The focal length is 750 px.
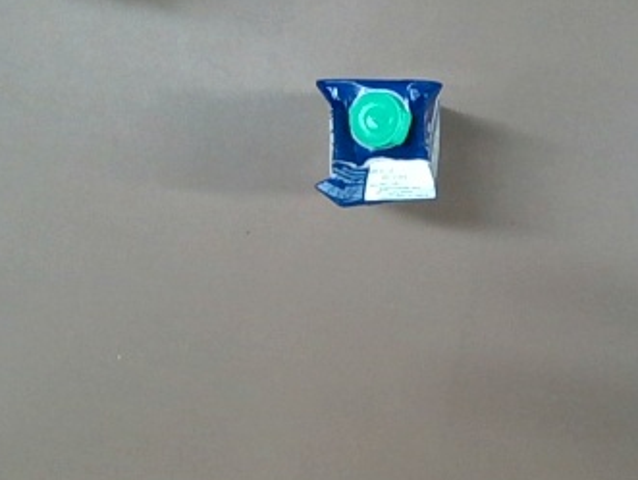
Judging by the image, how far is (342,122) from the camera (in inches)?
16.47

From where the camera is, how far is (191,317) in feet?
2.110

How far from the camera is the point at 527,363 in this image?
2.012 ft

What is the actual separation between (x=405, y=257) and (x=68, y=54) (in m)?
0.318

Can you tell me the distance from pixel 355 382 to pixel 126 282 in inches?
8.28

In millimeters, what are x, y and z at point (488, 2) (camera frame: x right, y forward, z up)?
(135, 584, 187)

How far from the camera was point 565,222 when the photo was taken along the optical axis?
59.6 centimetres

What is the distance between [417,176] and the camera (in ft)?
1.344

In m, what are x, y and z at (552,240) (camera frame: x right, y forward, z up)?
(0.192, 0.599, 0.000)

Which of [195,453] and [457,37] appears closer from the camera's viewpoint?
[457,37]

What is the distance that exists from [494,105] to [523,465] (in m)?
0.307

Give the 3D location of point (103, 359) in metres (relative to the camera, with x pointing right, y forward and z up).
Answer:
(-0.182, 0.656, -0.103)

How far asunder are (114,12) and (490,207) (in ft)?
1.115

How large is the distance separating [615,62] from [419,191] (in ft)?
0.895

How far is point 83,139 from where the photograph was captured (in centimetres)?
63.6

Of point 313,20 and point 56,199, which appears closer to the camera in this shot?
point 313,20

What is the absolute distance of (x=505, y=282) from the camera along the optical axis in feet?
1.993

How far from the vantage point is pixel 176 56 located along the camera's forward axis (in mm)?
619

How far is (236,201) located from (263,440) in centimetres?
20.7

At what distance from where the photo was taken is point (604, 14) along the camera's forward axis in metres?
0.574
